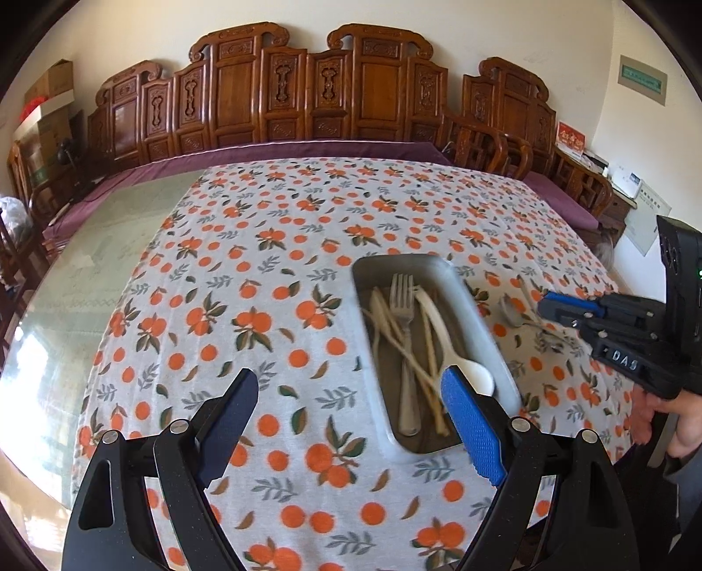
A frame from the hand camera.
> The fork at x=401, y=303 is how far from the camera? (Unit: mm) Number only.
306
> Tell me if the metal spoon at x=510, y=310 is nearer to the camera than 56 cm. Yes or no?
yes
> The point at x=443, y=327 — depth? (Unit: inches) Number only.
10.8
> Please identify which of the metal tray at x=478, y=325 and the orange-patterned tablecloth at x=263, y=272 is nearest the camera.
metal tray
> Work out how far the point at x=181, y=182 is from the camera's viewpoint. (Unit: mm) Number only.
553
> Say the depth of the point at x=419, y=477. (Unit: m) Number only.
0.194
